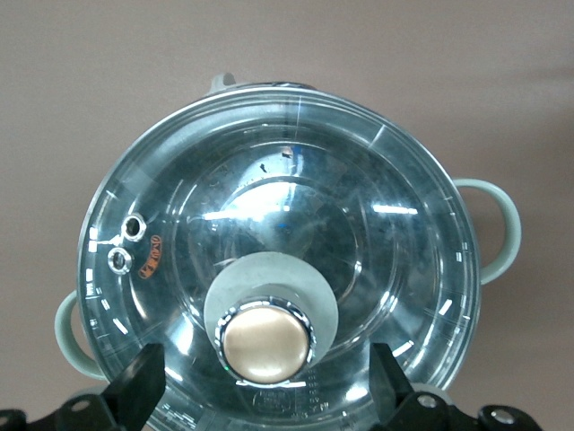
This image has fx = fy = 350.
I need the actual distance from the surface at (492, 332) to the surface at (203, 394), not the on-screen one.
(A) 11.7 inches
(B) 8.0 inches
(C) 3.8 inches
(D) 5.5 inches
A

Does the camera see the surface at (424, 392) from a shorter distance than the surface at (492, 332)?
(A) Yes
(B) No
A

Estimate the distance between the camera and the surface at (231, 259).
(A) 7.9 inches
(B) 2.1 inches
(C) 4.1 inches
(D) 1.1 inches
A

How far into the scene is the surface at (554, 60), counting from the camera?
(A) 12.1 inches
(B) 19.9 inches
A

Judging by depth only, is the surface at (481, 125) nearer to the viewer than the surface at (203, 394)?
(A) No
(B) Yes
A

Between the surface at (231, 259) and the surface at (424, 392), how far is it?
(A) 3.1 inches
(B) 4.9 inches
B

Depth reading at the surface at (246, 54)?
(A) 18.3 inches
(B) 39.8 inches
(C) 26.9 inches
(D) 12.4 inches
D

